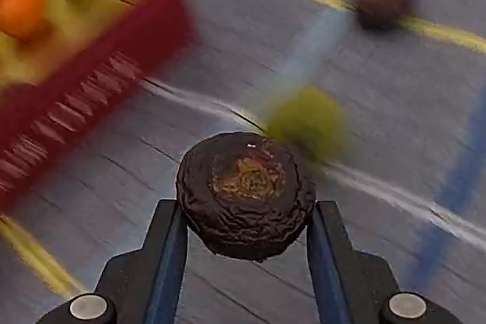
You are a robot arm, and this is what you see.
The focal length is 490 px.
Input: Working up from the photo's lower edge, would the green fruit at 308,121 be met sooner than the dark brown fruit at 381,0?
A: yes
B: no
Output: A
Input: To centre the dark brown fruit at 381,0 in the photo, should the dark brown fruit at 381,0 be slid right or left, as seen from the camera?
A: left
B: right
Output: A
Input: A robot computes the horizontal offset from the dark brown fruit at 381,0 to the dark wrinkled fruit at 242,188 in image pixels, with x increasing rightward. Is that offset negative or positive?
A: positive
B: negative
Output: B
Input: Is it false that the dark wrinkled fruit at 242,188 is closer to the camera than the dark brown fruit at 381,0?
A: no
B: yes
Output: A
